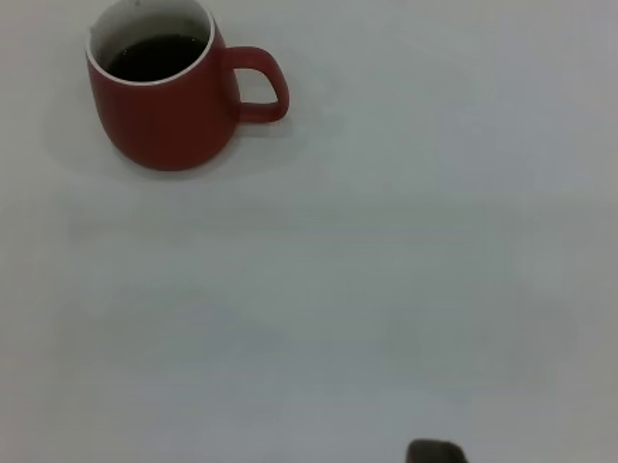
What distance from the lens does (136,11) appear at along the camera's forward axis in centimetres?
50.4

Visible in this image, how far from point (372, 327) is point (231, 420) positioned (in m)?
0.09

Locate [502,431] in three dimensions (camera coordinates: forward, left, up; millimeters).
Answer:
(415, -93, -97)

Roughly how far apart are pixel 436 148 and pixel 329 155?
0.204 ft

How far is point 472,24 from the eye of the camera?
0.55 metres

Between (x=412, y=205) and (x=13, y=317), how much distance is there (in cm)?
22.8

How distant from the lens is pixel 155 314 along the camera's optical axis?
17.97 inches

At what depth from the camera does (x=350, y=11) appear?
21.95 inches

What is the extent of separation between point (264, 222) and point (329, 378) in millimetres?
100

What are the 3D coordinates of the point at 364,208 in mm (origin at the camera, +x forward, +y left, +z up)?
(484, -31, 13)

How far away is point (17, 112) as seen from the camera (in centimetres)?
53.1

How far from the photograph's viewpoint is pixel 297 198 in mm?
489

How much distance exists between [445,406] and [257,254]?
131mm

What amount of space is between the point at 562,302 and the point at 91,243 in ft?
0.85

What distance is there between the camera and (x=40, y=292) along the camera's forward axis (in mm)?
466

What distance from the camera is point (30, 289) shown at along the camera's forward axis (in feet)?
1.53

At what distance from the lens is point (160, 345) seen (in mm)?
447

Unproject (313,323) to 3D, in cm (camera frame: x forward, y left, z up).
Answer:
(44.9, -0.3, -4.9)
